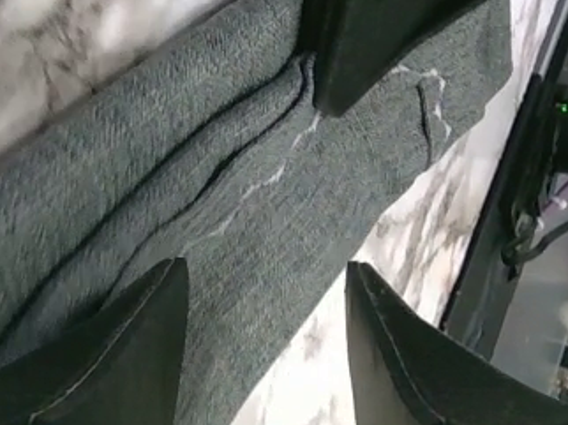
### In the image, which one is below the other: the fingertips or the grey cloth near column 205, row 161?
the fingertips

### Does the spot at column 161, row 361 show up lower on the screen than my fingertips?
yes

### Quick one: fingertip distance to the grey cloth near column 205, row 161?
0.029 metres

